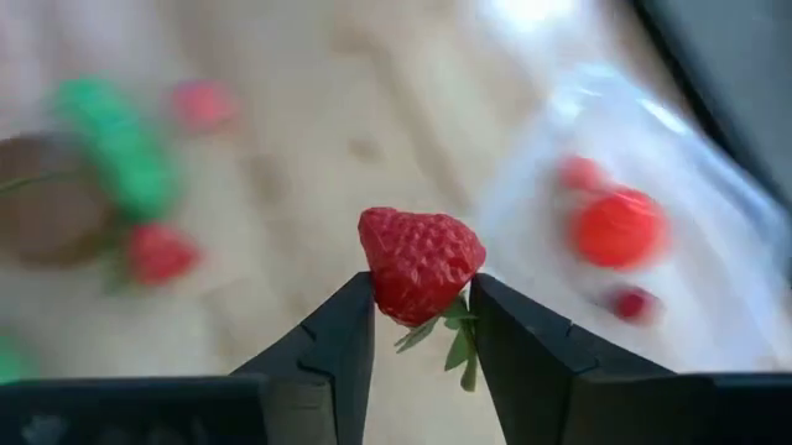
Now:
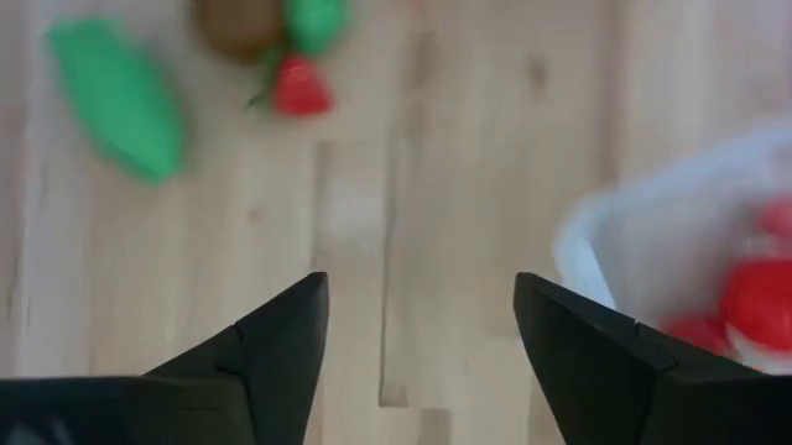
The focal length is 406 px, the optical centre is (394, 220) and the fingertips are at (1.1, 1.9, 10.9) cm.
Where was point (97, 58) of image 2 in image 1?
out of view
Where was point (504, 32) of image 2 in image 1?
[321, 128]
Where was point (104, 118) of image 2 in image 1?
out of view
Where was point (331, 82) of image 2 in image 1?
[192, 234]
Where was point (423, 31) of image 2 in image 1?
[254, 155]
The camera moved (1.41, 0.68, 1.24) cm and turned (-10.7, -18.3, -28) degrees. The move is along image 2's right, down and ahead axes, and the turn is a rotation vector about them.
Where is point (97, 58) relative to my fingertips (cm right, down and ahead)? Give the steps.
Same point in image 1: out of view, so can't triangulate
Estimated depth: about 20.0 cm
Right of the camera: about -14.9 cm
Down from the camera: about -8.1 cm
From the fingertips = (right, down, depth) - fingertips = (-14.9, -8.1, 20.0) - (1.1, 1.9, 10.9) = (-16.0, -10.0, 9.1) cm
Between the fingers? no
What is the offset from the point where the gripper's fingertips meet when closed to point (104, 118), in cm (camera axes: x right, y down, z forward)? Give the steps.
Same point in image 1: out of view, so can't triangulate
Estimated depth: about 20.7 cm
Right of the camera: about -15.0 cm
Down from the camera: about -5.3 cm
From the fingertips = (right, down, depth) - fingertips = (-15.0, -5.3, 20.7) - (1.1, 1.9, 10.9) = (-16.1, -7.2, 9.8) cm
Between the fingers? no
